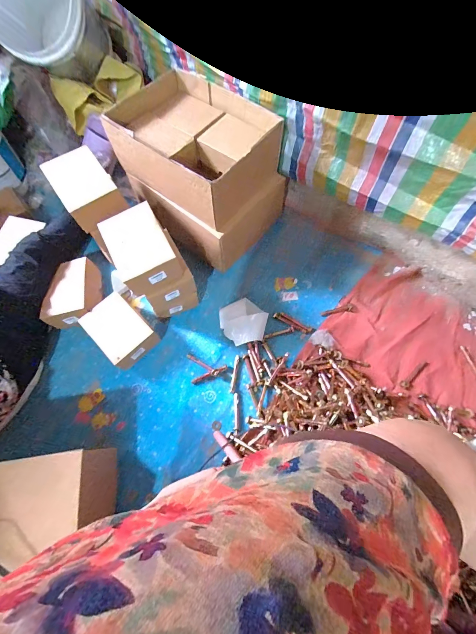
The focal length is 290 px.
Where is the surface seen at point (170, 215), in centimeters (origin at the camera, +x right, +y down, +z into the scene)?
(-21.7, -32.7, 92.6)

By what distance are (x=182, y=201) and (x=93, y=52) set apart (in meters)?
0.612

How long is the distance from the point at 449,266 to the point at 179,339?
0.852 meters

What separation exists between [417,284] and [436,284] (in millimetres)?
57

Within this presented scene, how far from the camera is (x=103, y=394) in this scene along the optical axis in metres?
0.836

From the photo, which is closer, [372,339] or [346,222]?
[372,339]

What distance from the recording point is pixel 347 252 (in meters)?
1.003

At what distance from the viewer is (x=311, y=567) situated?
92 millimetres

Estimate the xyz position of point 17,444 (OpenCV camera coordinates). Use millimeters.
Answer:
(-591, 341, 770)

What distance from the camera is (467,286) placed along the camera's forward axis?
34.65 inches

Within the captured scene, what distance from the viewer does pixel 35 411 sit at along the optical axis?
80.3cm

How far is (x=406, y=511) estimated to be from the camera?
5.35 inches

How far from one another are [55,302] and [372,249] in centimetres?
102.6

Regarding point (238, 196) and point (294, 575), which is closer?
point (294, 575)

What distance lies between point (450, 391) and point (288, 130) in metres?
0.878

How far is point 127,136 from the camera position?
28.58 inches

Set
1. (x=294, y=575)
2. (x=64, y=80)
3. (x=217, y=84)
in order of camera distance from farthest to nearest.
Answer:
(x=64, y=80)
(x=217, y=84)
(x=294, y=575)

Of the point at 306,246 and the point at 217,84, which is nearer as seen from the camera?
the point at 217,84

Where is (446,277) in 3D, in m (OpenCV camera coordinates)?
(0.662, -0.125, 0.912)

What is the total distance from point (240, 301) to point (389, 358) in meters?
0.491

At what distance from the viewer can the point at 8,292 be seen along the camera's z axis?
781 millimetres

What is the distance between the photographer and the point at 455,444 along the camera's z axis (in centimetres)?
19.2

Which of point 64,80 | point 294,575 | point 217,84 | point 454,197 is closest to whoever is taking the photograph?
point 294,575
